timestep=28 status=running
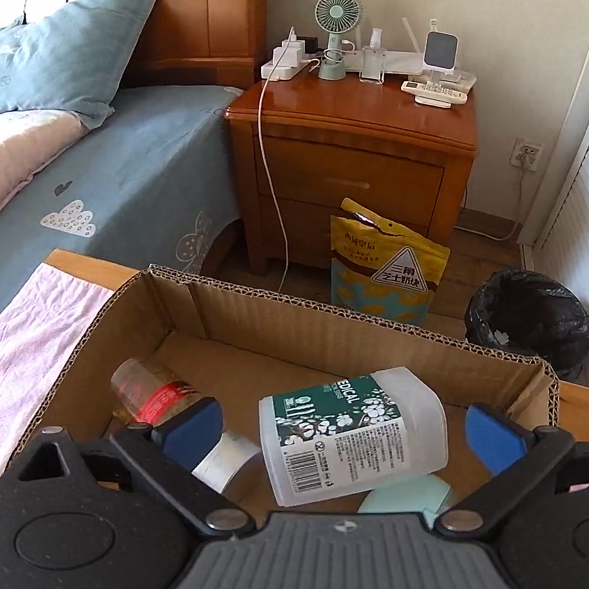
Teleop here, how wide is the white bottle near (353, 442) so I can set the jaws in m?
roughly 0.083 metres
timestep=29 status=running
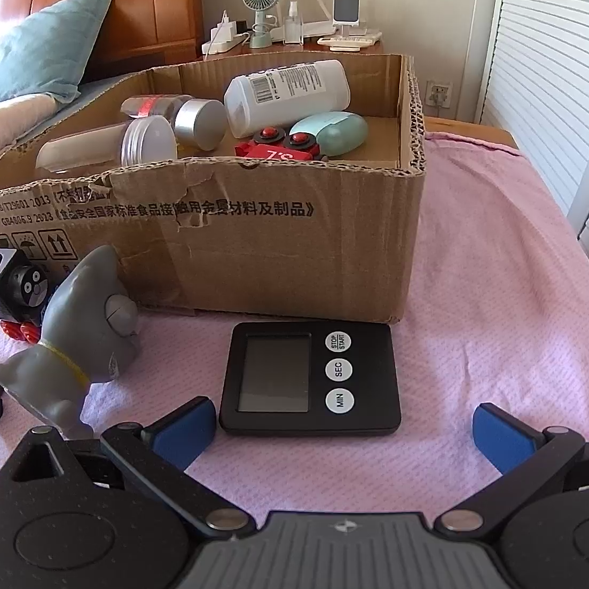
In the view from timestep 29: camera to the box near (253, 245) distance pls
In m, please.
roughly 0.143 metres
